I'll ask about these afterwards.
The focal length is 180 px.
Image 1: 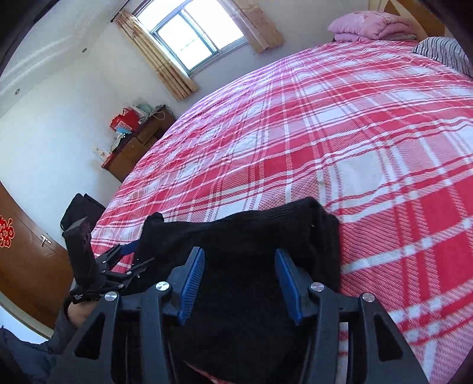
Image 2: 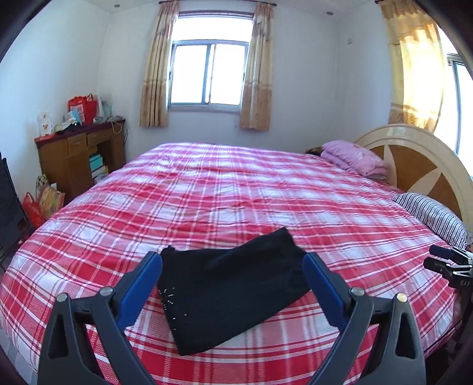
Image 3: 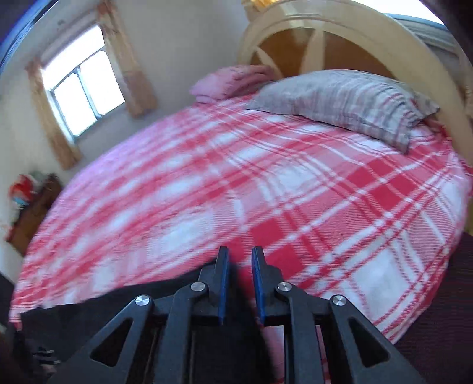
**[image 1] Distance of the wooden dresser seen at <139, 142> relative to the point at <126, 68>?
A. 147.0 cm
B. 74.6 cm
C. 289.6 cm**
A

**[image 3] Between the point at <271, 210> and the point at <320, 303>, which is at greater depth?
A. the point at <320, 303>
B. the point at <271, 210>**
B

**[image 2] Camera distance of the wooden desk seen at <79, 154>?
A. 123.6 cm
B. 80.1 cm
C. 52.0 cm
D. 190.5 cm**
A

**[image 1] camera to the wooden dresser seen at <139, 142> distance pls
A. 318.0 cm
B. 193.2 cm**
B

